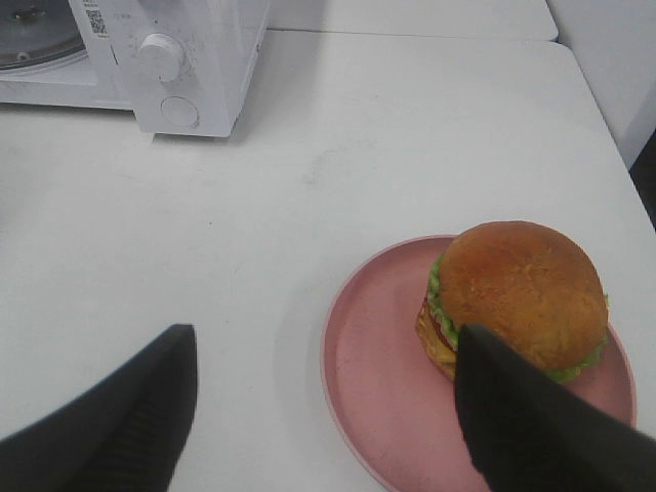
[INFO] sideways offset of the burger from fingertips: right by 11.0 centimeters
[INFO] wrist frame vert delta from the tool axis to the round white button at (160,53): up by 5.3 centimeters
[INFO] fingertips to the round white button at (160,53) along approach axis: 35.7 centimeters
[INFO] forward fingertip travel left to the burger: 15.7 centimeters
